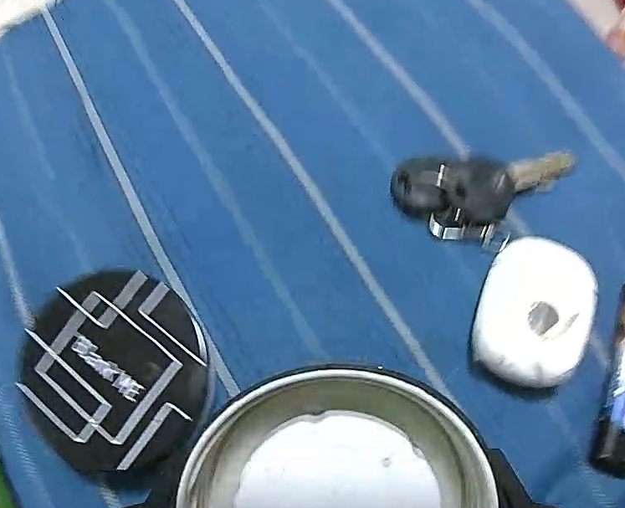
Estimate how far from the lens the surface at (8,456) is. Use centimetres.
18.0 cm

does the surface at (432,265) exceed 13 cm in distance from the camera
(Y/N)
Y

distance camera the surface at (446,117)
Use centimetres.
22.3 cm

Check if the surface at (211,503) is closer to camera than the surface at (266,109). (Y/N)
Y

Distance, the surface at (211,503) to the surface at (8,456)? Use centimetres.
14.5 cm

